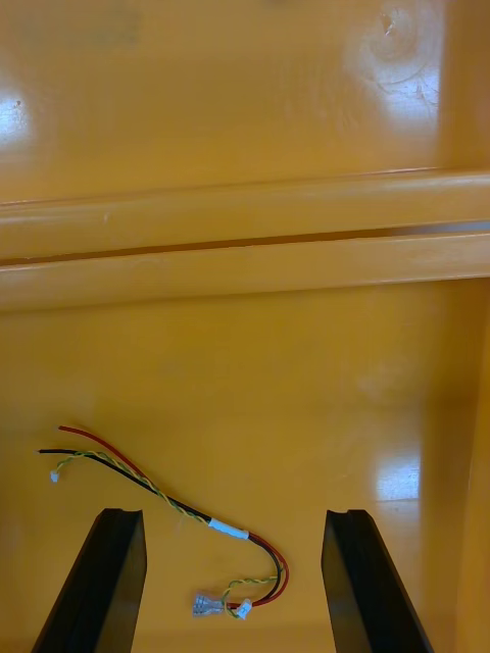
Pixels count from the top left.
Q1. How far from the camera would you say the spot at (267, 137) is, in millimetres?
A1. 178 millimetres

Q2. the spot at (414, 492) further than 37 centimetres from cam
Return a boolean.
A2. False

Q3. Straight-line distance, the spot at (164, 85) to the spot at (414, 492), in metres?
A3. 0.246 metres

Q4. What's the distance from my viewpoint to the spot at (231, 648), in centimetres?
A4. 25.8 centimetres

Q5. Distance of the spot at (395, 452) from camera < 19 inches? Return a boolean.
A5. True

